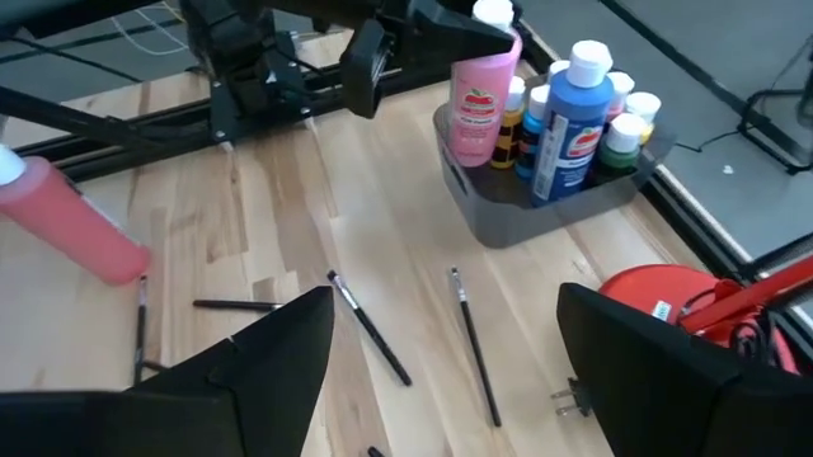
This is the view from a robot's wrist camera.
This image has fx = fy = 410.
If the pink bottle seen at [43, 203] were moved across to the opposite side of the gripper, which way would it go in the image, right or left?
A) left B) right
B) right

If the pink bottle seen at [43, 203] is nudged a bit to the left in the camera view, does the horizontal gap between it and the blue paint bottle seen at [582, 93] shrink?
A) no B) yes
A) no

